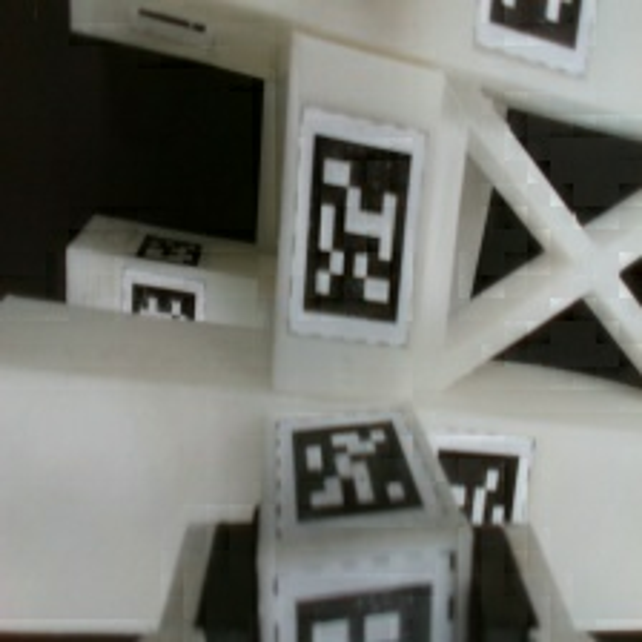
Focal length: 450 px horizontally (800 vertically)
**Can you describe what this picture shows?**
A gripper holds a white block with black-and-white square markers on it, in front of a pale structure with more markers and an X-shaped brace.

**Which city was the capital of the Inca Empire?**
Cusco was the capital of the Inca Empire.

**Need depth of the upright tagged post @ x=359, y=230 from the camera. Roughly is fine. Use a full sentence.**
In camera coordinates, the upright tagged post @ x=359, y=230 has a depth of 88mm.

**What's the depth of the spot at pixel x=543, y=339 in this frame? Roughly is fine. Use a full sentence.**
In camera coordinates, the spot at pixel x=543, y=339 has a depth of 215mm.

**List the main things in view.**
Tagged white blocks, gripper fingers, a tagged upright, an X-shaped brace

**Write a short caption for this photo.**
Gripper holding a tagged block near a white frame

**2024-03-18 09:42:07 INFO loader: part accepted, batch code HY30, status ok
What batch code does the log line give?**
HY30

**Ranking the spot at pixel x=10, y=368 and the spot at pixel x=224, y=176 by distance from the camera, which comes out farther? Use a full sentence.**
Of the spot at pixel x=10, y=368 and the spot at pixel x=224, y=176, the more remote from the camera is the spot at pixel x=224, y=176.

